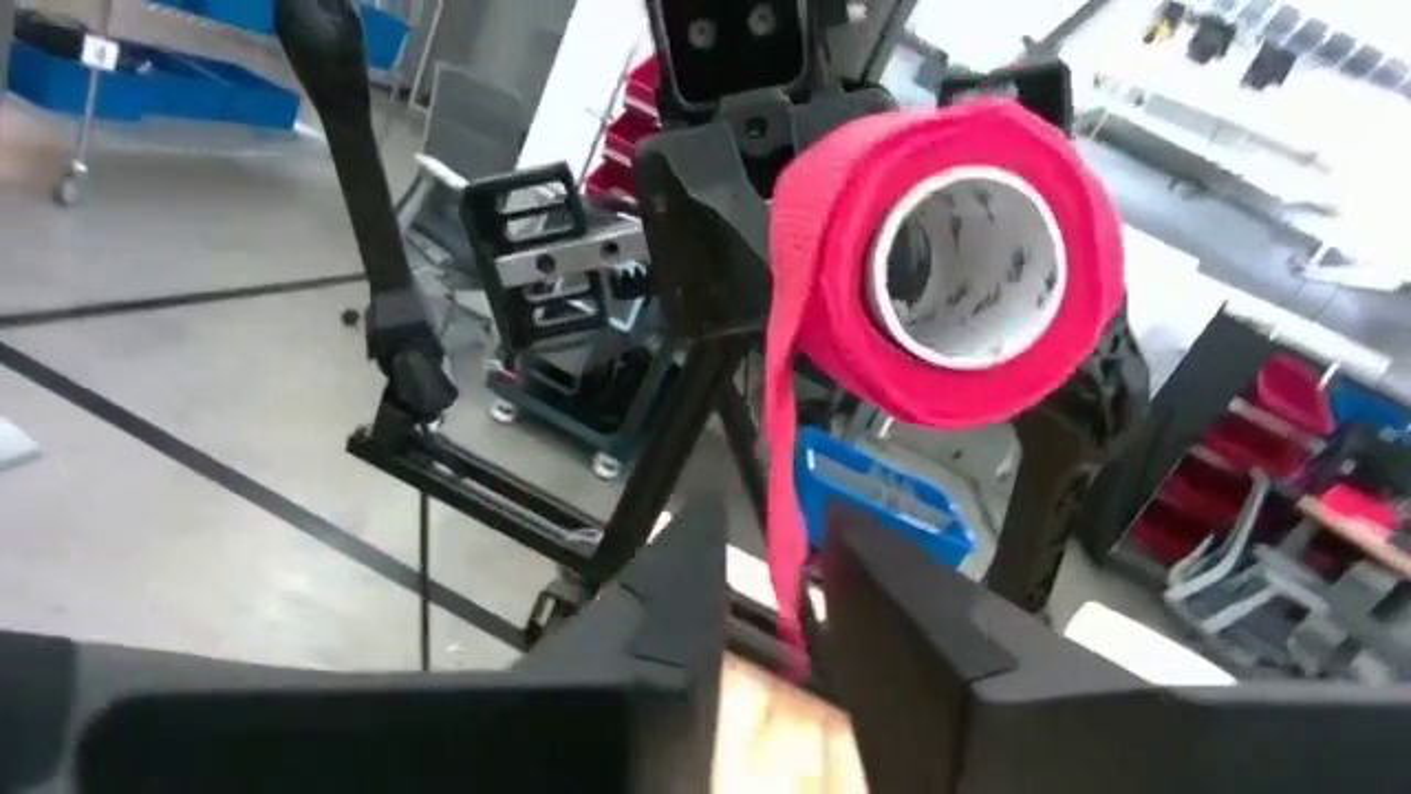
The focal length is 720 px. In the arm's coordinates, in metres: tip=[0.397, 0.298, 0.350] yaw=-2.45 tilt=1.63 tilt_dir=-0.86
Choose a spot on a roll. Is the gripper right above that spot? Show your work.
Roll: pixel (962, 177)
Where the gripper would land: (777, 521)
Gap right in the picture ≈ 0.005 m
Gap up in the picture ≈ 0.006 m
Picture right, in the arm's axes = (cos(yaw), sin(yaw)) = (cos(-2.45), sin(-2.45)) = (-0.770, -0.638)
Picture up, in the arm's axes = (-sin(yaw), cos(yaw)) = (0.638, -0.770)
Move = gap right · picture right + gap up · picture up = 0.005 · (-0.770, -0.638) + 0.006 · (0.638, -0.770) = (0.000, -0.008) m
Goal = tip + move = (0.397, 0.298) + (0.000, -0.008) = (0.397, 0.290) m
Length of the move = √(0.000² + (-0.008)²) = 0.008 m
Lined up (within 0.02 m)? 0.008 < 0.02, so yes
